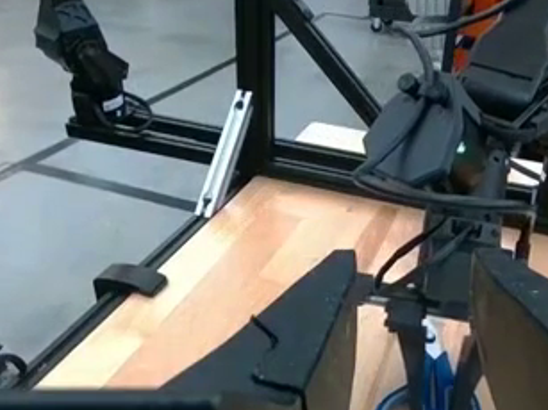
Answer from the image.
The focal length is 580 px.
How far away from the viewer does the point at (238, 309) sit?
1.7 feet
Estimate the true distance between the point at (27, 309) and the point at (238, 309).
4.8 feet
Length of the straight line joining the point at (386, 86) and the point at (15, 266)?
6.9 feet
